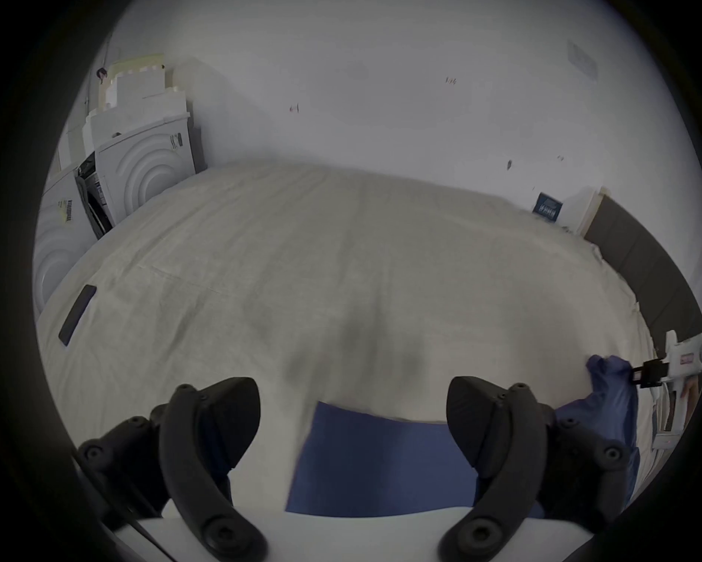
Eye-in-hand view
Q: For this image, determine the depth of the spot at pixel <260, 207>. No need to be exact.
A: 46 centimeters.
Q: Let me check the distance from the spot at pixel <492, 378> to the spot at pixel <535, 215>. No need to be exact.
A: 91 centimeters.
Q: Measure how far the spot at pixel <260, 207> and the spot at pixel <377, 455> are from each other. No need to be exact.
A: 52 centimeters.
Q: How far is the spot at pixel <324, 329> located from the spot at pixel <449, 248>? No need to be exact.
A: 30 centimeters.
Q: Which is more close to camera, the spot at pixel <492, 378> or the spot at pixel <449, 248>?
A: The spot at pixel <492, 378>.
Q: What margin of depth does the spot at pixel <478, 272> have over the spot at pixel <324, 329>? No need to be exact.
A: 10 centimeters.
Q: Depth of the spot at pixel <535, 215> from the viewer? No need to be exact.
A: 68 centimeters.
Q: Give me the range from the camera to the spot at pixel <377, 455>. No need to be exact.
A: 15 centimeters.
